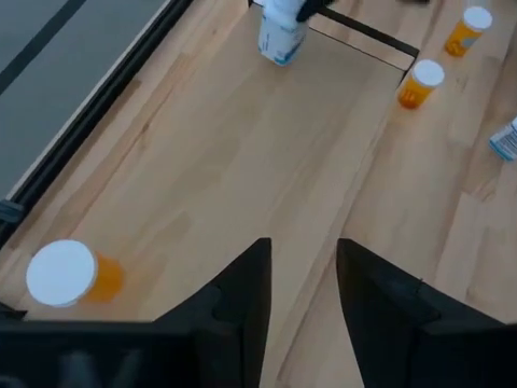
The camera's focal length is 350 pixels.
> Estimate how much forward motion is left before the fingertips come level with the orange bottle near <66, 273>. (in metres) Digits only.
0.110
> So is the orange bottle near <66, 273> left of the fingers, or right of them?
left
